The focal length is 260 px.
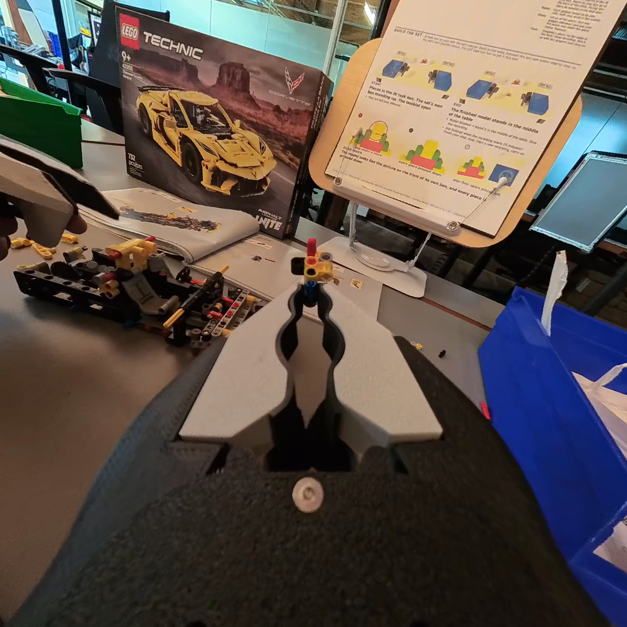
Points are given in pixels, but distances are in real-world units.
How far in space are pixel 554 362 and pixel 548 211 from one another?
1.307m

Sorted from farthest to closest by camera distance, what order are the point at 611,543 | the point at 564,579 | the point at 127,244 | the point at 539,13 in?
the point at 539,13, the point at 127,244, the point at 611,543, the point at 564,579

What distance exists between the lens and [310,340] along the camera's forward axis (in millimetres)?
299

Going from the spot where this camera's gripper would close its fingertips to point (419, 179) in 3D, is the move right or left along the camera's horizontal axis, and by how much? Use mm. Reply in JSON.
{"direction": "right", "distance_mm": 165}

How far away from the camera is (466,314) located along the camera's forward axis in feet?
1.574

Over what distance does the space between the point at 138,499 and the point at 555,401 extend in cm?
25.7

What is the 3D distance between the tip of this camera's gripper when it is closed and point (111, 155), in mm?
809

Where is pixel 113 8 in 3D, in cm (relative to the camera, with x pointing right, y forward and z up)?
(-88.4, 116.5, 135.3)

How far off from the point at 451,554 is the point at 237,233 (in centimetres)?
45.7

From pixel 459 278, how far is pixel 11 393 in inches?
110.85

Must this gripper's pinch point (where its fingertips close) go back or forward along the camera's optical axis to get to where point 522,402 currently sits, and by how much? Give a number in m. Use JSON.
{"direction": "forward", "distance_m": 0.081}

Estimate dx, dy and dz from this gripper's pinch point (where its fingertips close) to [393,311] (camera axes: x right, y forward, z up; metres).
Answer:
(0.127, 0.263, -0.011)

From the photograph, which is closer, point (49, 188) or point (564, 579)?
point (564, 579)

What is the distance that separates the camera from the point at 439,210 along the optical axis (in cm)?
39.9

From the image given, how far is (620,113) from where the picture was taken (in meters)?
2.594

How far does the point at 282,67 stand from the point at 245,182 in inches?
6.97

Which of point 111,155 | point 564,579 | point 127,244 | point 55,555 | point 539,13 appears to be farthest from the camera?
point 111,155

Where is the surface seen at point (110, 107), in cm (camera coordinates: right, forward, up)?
(-76.3, 98.7, 77.4)

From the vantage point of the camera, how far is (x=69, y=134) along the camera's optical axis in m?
0.480

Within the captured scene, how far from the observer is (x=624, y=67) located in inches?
121.06

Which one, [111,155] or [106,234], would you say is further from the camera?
[111,155]

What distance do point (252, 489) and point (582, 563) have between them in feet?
0.652

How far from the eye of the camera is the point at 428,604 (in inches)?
1.49

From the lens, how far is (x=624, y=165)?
93.7 cm

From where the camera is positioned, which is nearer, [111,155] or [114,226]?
[114,226]

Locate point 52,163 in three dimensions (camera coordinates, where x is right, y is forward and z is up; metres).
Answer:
(-0.174, 0.176, 0.100)

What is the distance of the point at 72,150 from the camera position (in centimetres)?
49.8
